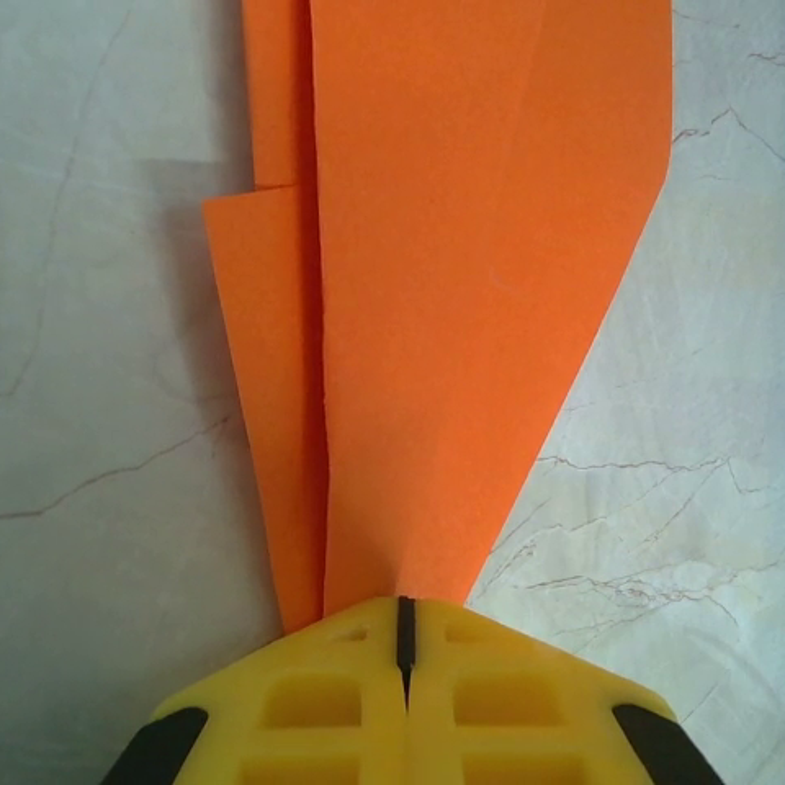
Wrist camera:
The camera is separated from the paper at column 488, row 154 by 9.2 centimetres.
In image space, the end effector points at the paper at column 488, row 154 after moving up.
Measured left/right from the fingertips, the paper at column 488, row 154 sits 1.2 centimetres to the right.
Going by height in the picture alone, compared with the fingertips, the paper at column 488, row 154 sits higher.
